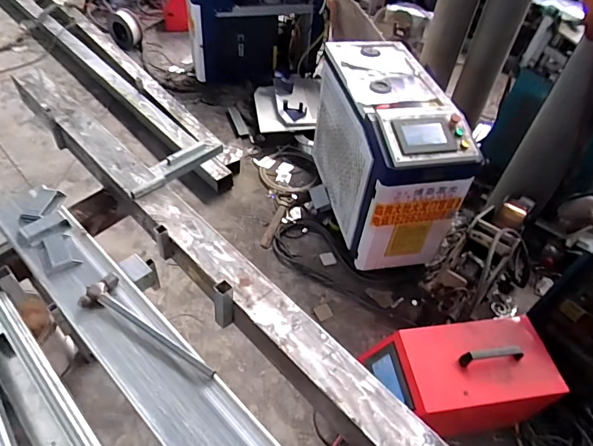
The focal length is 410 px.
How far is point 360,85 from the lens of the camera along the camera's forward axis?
5.343 feet

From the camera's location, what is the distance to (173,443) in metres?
0.744

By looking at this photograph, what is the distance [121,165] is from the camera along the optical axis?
1162 mm

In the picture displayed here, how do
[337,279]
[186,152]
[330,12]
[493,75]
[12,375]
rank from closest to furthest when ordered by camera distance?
[12,375]
[186,152]
[337,279]
[493,75]
[330,12]

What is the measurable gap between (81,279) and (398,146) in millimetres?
1027

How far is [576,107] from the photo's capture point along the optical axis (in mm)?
1353

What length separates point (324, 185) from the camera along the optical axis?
81.71 inches

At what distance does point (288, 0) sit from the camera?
2.450 metres

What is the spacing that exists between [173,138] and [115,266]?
57.53 inches

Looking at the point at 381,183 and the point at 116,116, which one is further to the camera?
the point at 116,116

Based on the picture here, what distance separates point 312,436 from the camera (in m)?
1.419

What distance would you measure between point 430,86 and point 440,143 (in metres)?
0.375

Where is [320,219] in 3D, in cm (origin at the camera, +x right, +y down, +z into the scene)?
(12.1, -1.9, 206.3)

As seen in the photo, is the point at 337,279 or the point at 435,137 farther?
the point at 337,279

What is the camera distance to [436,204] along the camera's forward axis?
1565 millimetres

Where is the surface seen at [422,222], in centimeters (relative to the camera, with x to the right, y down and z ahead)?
(49.9, -0.3, 163.6)

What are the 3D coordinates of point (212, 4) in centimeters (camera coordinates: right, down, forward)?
(-47.7, -123.8, 234.9)

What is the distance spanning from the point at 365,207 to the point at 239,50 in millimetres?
1554

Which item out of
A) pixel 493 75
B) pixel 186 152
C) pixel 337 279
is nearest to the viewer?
pixel 186 152

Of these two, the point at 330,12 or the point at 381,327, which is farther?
the point at 330,12

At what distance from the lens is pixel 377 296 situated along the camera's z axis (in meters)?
1.824

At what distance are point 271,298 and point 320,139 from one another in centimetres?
131.4

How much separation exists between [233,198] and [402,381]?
1.255 metres
